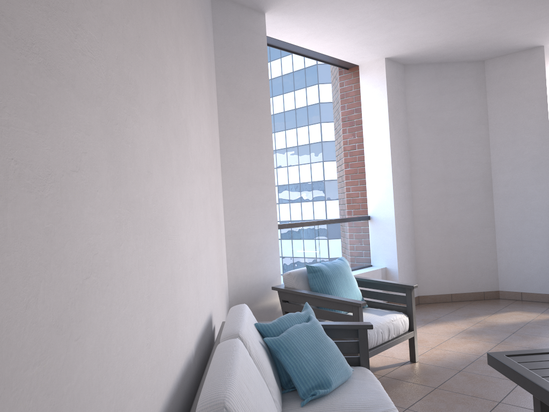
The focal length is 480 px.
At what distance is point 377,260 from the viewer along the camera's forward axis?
18.4ft

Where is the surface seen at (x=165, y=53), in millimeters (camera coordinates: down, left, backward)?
(-511, 365, -1598)

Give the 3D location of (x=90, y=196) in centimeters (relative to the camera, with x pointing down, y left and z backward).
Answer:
(-2, 31, -81)

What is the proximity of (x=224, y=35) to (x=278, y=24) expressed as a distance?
800 millimetres

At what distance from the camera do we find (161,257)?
134 centimetres

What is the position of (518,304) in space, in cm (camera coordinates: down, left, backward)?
(112, -277, -538)

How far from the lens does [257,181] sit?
386cm

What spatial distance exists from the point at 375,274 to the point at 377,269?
0.29 feet

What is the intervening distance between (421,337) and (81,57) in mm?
4166

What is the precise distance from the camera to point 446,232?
18.9 feet

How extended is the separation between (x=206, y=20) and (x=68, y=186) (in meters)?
2.70

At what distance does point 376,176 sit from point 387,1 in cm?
214

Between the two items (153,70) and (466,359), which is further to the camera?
(466,359)

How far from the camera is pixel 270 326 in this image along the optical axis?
7.38ft

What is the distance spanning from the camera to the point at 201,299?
210cm

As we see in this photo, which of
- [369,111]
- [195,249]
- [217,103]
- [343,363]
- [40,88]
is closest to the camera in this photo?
[40,88]

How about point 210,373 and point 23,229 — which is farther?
point 210,373

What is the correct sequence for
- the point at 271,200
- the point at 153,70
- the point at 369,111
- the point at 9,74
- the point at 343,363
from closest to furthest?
1. the point at 9,74
2. the point at 153,70
3. the point at 343,363
4. the point at 271,200
5. the point at 369,111

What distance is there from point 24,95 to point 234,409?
927 millimetres

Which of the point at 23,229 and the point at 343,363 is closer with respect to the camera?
the point at 23,229

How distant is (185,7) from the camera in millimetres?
2160

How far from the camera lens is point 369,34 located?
4663 millimetres

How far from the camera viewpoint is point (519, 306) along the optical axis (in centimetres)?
533
